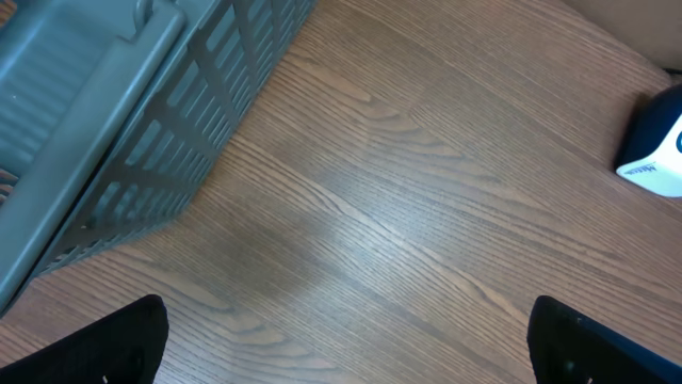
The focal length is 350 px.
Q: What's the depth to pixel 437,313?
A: 39.7 cm
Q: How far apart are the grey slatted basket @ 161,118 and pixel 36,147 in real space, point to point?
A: 27.7 cm
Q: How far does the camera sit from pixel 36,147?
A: 34.6 cm
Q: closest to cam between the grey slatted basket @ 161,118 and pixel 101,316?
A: The grey slatted basket @ 161,118
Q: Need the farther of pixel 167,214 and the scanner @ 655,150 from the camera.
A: The scanner @ 655,150
